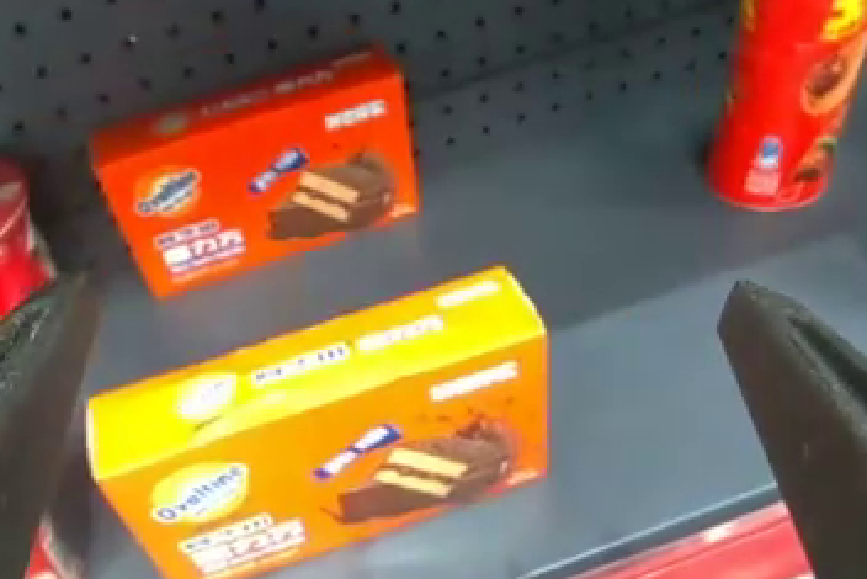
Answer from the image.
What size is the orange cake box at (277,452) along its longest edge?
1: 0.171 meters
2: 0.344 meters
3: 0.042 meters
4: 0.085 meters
1
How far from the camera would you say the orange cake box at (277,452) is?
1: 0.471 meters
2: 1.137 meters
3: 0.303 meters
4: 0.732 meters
3
